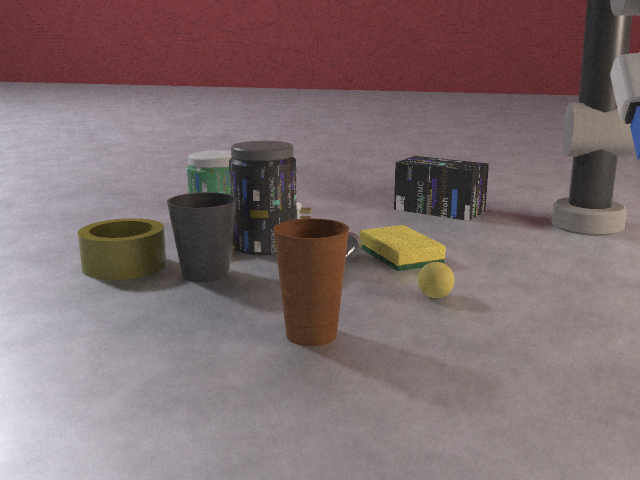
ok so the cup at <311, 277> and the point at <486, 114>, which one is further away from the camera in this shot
the point at <486, 114>

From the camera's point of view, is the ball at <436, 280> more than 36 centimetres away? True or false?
true

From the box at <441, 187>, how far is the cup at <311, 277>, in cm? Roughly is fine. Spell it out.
fifty-one centimetres

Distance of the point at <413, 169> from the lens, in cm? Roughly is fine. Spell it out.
one hundred eight centimetres

